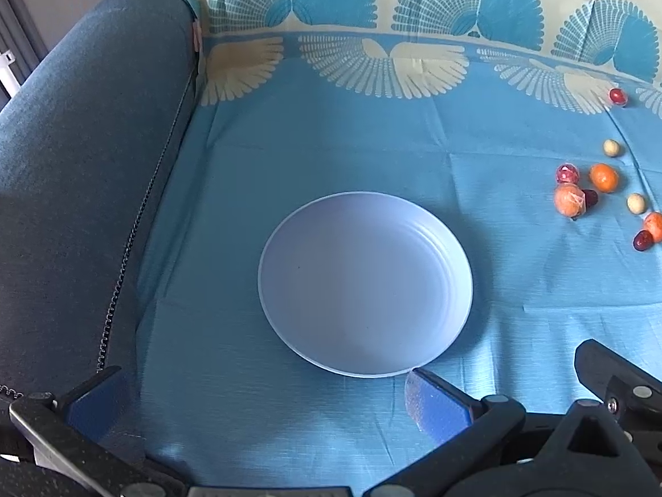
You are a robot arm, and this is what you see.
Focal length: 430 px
[INFO] distance from camera to the empty pale blue plate at (x=366, y=286): 38.0 cm
[INFO] the blue sofa armrest at (x=66, y=184) depth value: 33.0 cm
[INFO] the empty pale blue plate at (x=366, y=286) width, estimated: 19.4 cm
